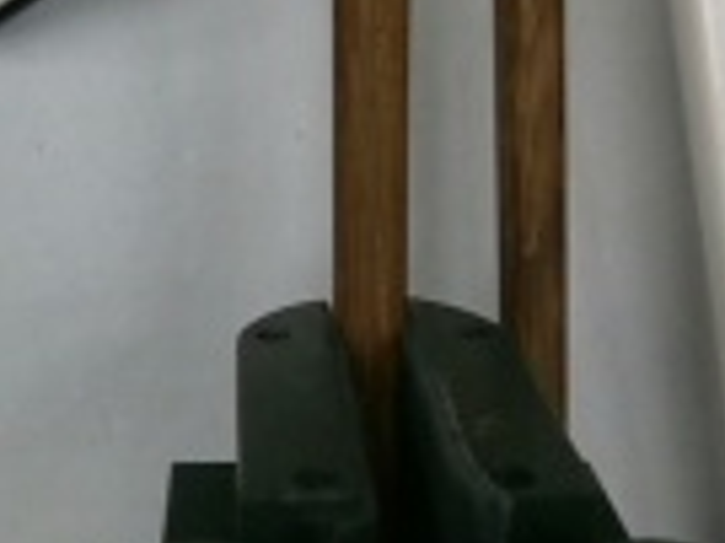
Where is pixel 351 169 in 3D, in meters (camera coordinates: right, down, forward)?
(-0.001, -0.008, 0.097)

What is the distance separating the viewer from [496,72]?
0.320 feet

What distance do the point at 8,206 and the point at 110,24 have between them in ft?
0.071

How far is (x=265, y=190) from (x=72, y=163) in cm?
2.0

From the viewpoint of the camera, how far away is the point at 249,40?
122mm

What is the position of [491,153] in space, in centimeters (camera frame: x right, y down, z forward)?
(1.3, -1.2, 12.4)

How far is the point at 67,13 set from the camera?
0.394 ft

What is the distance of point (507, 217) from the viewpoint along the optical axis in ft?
0.321

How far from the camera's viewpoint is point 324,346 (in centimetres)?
9.5

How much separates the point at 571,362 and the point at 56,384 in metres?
0.053

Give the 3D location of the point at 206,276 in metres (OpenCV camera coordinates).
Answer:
(-0.016, 0.001, 0.119)

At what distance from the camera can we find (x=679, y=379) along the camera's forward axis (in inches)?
4.87

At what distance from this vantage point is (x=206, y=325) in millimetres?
119

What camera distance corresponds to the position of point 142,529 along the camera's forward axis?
0.116m

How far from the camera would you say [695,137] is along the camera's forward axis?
0.399ft
